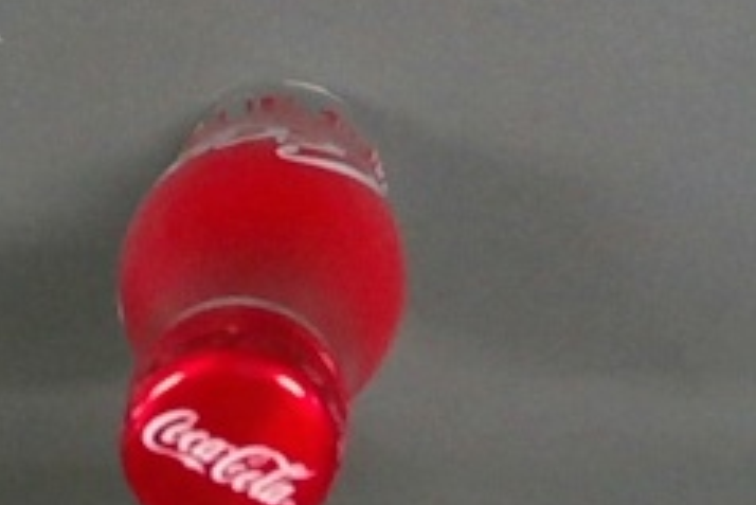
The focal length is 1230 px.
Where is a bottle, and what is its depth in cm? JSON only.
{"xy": [262, 281], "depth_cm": 17.3}
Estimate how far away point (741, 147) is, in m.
0.329
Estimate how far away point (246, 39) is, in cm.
31.9
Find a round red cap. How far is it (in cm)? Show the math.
Location: (236, 411)
Edges: (127, 406), (342, 449)
Size in pixels = √((342 − 127)² + (449 − 406)²) = 219 px
Actual size ≈ 2.6 cm
Distance = focal length × actual size ÷ size in pixels = 1230 × 2.6 ÷ 219 = 14.6 cm
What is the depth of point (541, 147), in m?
0.327
